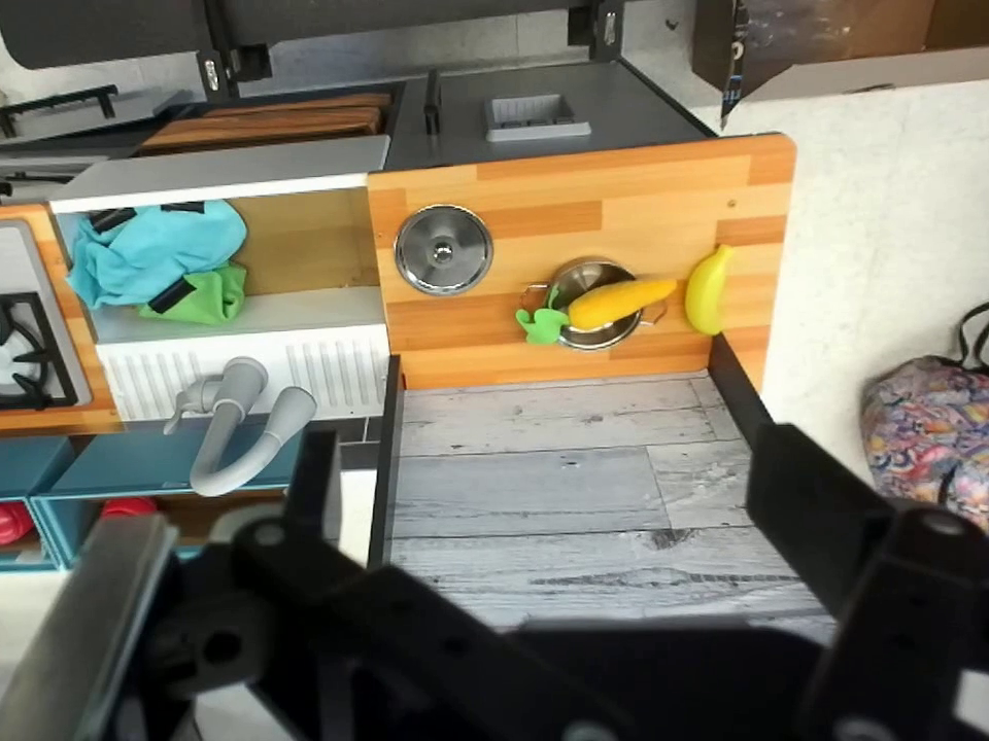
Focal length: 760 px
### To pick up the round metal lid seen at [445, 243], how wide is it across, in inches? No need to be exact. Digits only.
4

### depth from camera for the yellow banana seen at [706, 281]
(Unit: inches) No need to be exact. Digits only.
29

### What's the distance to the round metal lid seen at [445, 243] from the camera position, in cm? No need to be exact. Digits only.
75

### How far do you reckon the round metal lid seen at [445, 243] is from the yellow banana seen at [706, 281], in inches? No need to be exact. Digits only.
10

